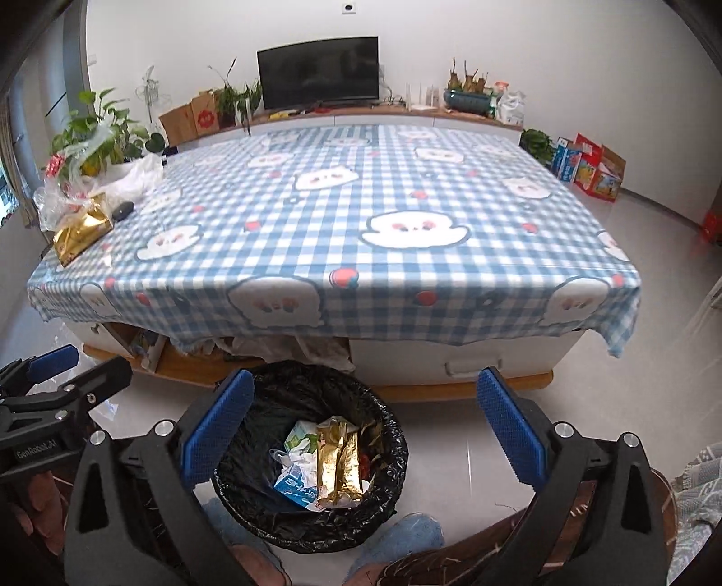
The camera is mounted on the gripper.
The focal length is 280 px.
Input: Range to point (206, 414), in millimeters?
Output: 73 mm
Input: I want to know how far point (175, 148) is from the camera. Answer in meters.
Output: 1.388 m
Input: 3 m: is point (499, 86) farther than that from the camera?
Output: No
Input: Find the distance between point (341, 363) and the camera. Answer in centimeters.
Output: 41.3 cm
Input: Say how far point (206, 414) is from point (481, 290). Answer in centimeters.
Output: 24.6 cm
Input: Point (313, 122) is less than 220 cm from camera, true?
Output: Yes
